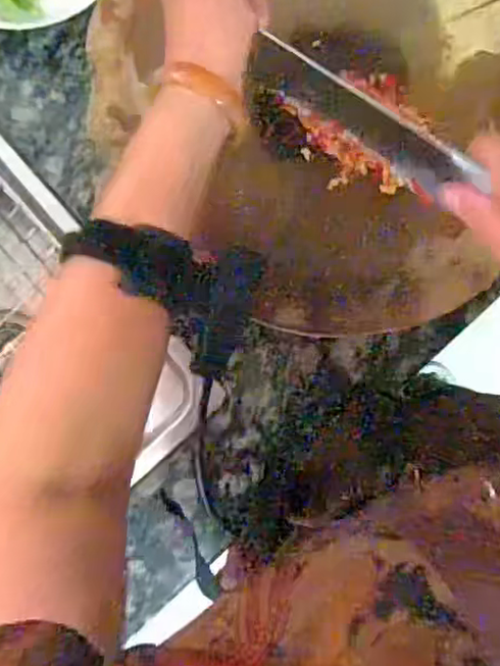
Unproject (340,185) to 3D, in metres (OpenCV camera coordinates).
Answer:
(0.062, -0.102, 0.447)

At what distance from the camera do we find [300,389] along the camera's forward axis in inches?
19.30

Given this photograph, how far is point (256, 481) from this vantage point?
49.9 cm

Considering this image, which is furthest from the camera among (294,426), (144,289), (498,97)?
(294,426)

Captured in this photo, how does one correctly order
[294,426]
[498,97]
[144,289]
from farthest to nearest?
[294,426]
[498,97]
[144,289]

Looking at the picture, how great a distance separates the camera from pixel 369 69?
441 millimetres

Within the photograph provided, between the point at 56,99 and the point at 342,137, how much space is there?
0.239m

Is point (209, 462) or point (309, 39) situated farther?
point (209, 462)

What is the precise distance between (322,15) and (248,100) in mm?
87

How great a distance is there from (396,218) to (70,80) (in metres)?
0.282

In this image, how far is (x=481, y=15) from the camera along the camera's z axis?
17.00 inches

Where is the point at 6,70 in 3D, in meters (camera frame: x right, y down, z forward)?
(-0.196, -0.212, 0.523)

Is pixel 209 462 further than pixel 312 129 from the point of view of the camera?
Yes

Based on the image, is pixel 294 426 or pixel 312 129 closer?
pixel 312 129

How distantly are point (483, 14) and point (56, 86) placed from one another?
327mm

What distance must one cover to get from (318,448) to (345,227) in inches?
6.36

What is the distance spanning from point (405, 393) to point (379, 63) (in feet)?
0.761

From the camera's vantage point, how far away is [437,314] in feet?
1.490

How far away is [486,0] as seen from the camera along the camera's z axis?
431 mm

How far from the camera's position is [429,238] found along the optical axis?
44.1 centimetres

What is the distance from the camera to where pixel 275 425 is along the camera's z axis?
1.626ft

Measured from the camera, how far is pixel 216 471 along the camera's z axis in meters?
0.499

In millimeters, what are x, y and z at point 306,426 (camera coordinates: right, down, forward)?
(42, 68, 493)
